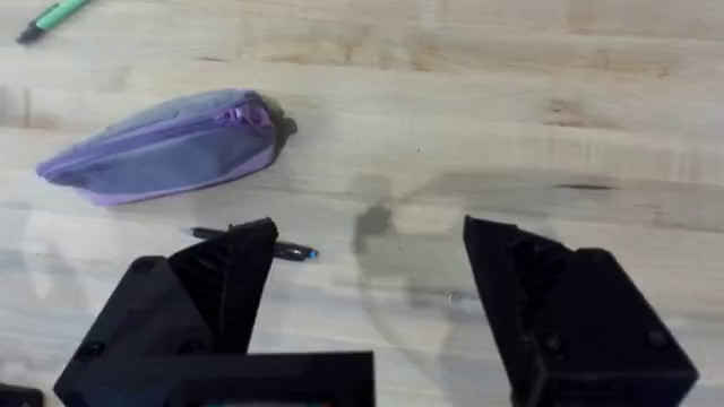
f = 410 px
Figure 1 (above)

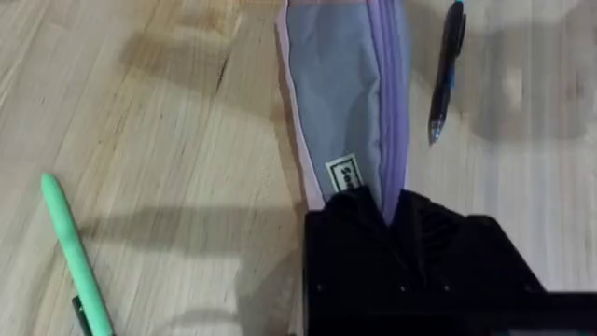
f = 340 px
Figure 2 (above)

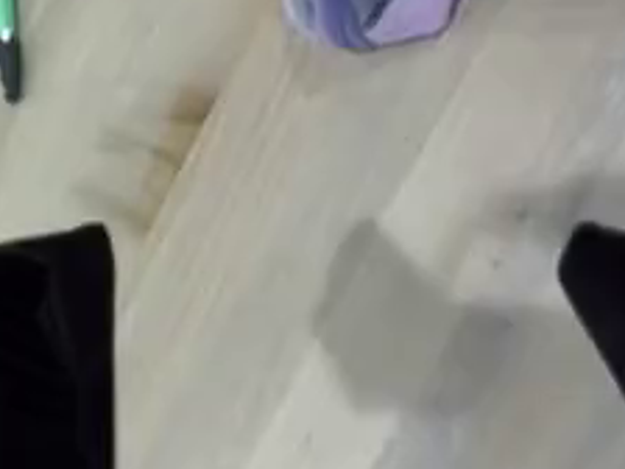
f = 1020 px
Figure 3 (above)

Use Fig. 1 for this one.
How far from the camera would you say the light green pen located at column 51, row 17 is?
455 millimeters.
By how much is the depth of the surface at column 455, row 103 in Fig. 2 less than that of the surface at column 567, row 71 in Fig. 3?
118 millimeters.
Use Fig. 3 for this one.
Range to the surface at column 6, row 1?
485 millimeters.
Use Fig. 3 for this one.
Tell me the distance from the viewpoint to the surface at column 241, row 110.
459 millimeters.
